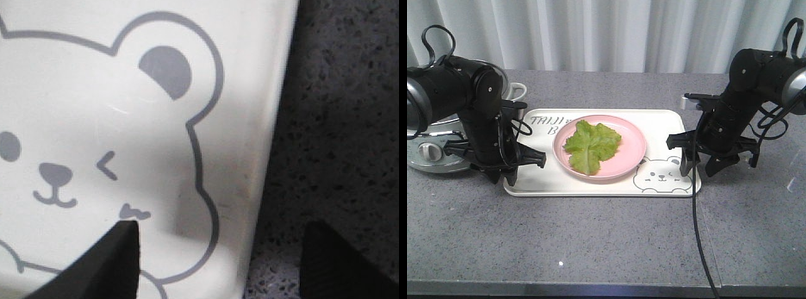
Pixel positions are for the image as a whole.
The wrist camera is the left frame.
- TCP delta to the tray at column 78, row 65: Left by 45 mm; up by 47 mm; forward by 31 mm
